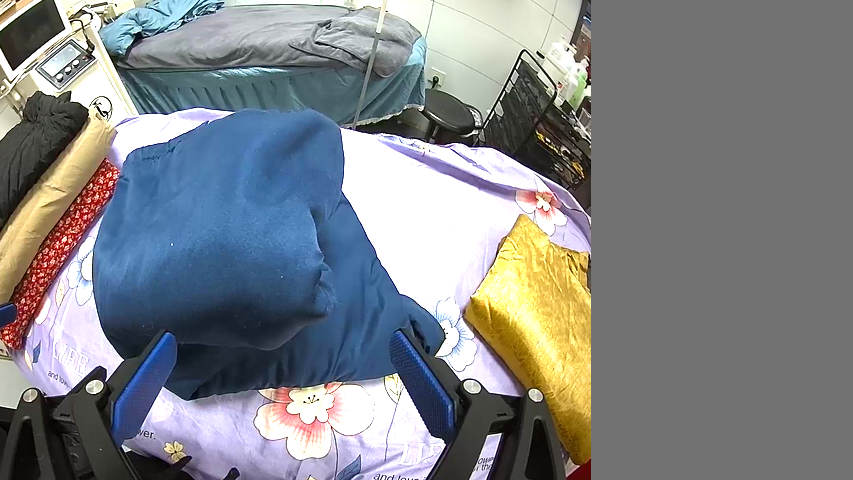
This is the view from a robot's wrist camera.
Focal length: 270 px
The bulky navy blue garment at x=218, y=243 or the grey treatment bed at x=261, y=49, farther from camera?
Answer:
The grey treatment bed
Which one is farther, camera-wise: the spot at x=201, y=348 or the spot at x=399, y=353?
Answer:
The spot at x=201, y=348
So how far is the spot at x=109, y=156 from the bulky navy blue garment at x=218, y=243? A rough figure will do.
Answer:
716 millimeters
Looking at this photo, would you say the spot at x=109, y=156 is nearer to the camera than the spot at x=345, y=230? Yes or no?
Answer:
No
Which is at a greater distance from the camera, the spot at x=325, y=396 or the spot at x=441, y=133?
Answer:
The spot at x=441, y=133
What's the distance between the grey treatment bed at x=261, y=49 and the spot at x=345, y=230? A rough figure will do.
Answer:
946 millimeters
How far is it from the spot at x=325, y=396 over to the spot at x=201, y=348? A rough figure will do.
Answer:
213 millimeters
